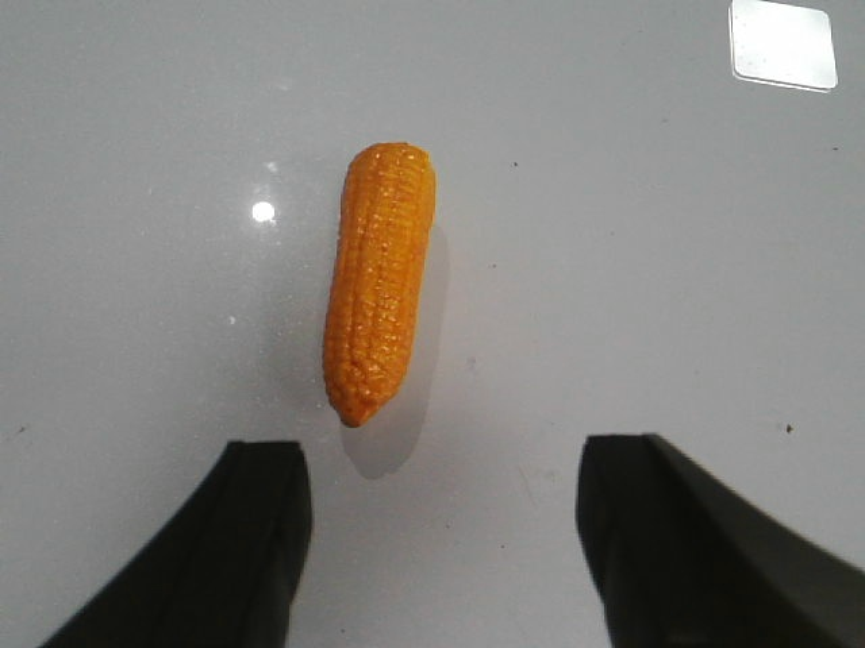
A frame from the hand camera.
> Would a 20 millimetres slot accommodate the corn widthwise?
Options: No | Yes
No
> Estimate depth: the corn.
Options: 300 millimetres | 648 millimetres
300 millimetres
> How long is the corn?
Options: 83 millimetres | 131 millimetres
131 millimetres
